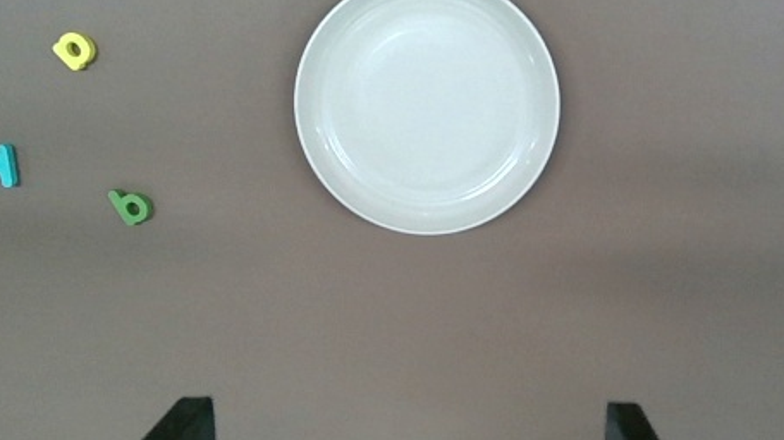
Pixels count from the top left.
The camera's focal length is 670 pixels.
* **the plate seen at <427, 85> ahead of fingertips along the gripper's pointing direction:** 14.3 inches
